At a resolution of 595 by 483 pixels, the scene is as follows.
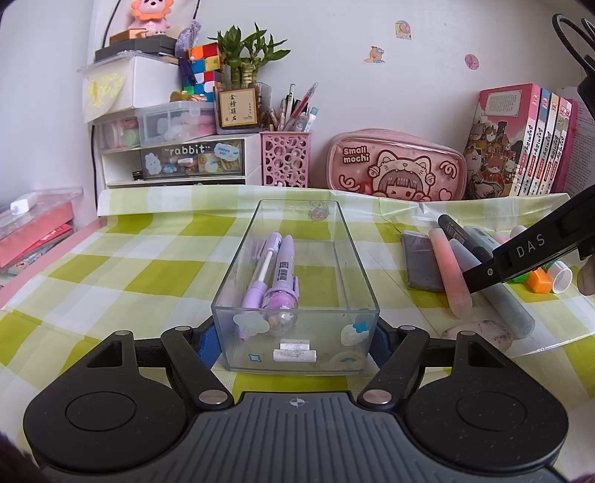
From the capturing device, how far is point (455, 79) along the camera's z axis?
370 mm

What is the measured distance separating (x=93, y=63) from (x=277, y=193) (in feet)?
1.016

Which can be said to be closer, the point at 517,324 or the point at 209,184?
the point at 517,324

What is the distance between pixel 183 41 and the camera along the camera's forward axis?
12.74 inches

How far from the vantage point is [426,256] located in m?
0.245

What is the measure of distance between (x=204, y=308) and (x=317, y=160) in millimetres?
354

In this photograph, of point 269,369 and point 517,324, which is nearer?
point 269,369

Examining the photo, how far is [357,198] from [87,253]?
1.095 ft

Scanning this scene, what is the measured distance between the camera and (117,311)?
16.9 cm

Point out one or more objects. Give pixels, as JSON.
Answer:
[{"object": "clear plastic box", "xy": [297, 260]}, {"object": "eraser", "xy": [480, 332]}]

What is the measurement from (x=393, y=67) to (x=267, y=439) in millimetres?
514

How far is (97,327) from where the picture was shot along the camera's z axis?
5.95 inches

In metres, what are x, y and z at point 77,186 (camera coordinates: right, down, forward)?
(-0.485, -0.142, 0.461)

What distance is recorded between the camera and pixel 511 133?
286mm

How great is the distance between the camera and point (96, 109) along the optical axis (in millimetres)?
247

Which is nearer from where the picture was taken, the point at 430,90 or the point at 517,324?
the point at 517,324

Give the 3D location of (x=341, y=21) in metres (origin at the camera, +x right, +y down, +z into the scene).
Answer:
(0.076, -0.390, 0.348)

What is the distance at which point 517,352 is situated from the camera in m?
0.131
